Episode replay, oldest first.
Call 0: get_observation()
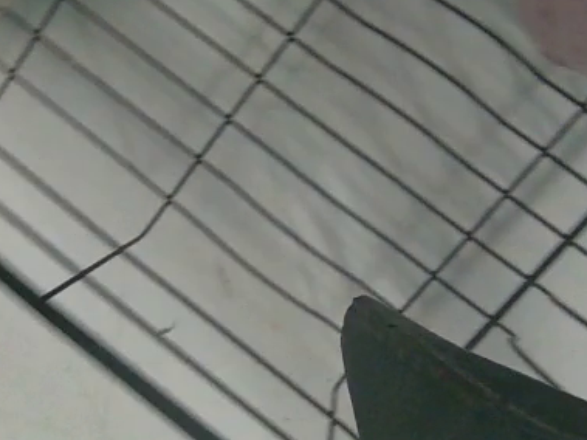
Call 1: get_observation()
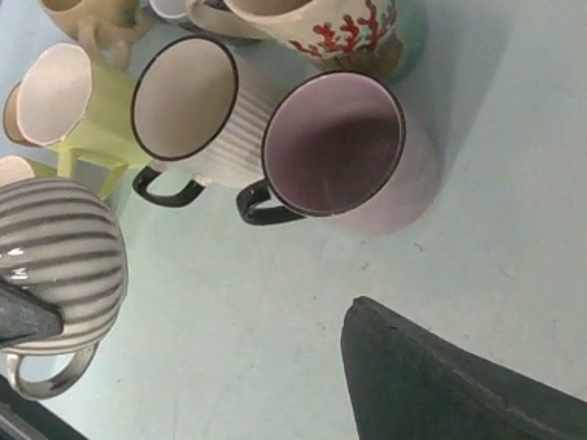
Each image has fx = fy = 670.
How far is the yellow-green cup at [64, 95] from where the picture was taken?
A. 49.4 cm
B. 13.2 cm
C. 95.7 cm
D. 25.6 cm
A.
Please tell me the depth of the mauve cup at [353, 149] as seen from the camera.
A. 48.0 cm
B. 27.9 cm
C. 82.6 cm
A.
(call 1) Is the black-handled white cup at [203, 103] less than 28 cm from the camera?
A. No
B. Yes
A.
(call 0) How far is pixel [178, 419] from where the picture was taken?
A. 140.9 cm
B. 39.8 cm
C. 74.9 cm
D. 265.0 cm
B.
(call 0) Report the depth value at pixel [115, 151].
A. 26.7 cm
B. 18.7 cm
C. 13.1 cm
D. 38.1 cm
D.
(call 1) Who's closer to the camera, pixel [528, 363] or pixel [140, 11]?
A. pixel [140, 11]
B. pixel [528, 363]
B.
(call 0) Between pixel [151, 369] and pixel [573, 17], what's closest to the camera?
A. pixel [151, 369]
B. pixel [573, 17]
B.
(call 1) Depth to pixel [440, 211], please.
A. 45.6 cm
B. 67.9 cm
A.
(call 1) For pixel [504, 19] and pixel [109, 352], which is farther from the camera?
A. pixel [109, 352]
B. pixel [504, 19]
A.
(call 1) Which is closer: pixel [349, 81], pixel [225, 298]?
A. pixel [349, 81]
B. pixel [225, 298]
A.
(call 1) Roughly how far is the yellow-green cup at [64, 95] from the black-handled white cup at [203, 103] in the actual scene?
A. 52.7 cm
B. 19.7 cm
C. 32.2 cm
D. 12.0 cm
D.
